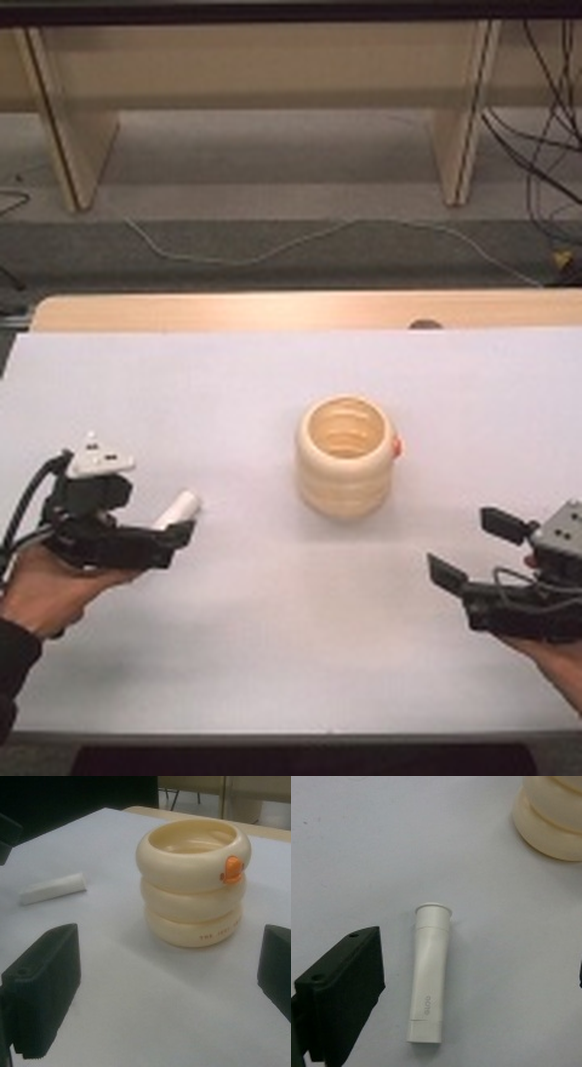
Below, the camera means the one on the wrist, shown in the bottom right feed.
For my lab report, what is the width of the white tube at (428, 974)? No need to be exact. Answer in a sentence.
A grasp on the white tube at (428, 974) requires a jaw opening of about 2 centimetres.
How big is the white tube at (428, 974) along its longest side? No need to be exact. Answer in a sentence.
In real life, the white tube at (428, 974) is about 9 centimetres long.
